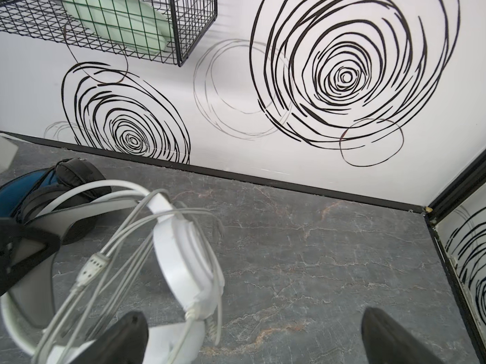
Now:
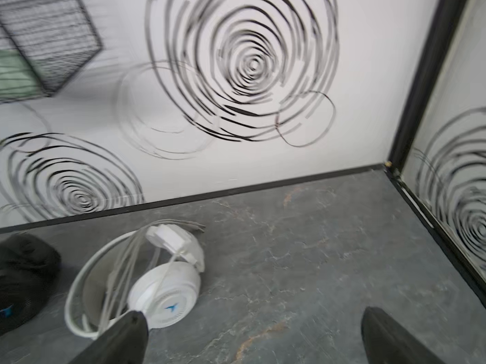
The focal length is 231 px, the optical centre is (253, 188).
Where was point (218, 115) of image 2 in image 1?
[290, 110]
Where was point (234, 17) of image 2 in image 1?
[348, 27]
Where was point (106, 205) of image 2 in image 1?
[152, 154]
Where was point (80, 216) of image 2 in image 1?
[126, 155]
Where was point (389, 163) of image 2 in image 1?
[430, 209]
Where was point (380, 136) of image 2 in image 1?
[433, 183]
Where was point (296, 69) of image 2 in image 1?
[385, 95]
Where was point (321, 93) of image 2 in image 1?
[397, 125]
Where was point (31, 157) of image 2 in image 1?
[100, 87]
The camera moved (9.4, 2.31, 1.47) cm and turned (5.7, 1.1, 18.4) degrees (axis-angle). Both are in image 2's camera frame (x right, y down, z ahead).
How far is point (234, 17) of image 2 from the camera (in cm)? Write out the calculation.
Same point in image 1: (348, 27)
Lens distortion: small, but non-square pixels can throw off triangulation
Depth by eye ≈ 36.1 cm
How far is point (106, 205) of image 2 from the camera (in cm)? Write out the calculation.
Same point in image 1: (152, 154)
Lens distortion: small
With the camera's turn undone = (152, 154) rotated by (-5.7, -1.1, -18.4) degrees = (145, 211)
Disparity in x = 145 - 106 = 39 px
Pixels from centre = 145 - 253 = -108 px
Depth = (focal length · move right - pixels from centre · move ahead) / disparity = (231 · 9.4 - (-108) · 1.47) / 39 = (2171.4 - (-158.76)) / 39 = 2330.16 / 39 = 59.7 cm
